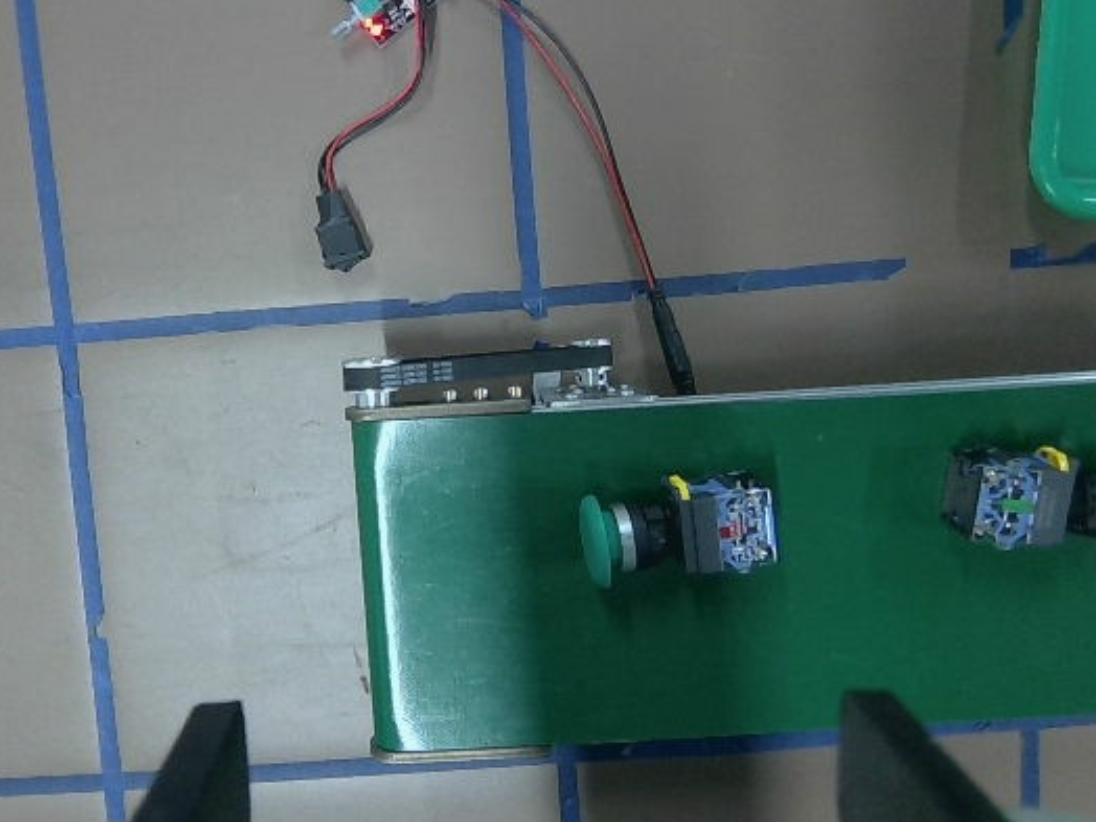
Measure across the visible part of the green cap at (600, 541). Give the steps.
True size: about 3.6 cm
Opposite edges: (600, 505), (600, 586)
Apparent size = 586 - 505 = 81 px
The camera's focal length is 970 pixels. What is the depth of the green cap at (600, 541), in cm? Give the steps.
Depth = focal length * true size / apparent size = 970 * 3.6 / 81 = 43.1 cm
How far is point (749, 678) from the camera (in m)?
0.43
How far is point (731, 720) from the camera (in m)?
0.43
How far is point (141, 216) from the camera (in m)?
0.49
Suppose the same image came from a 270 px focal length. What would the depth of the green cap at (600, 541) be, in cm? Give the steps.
Depth = focal length * true size / apparent size = 270 * 3.6 / 81 = 12.0 cm
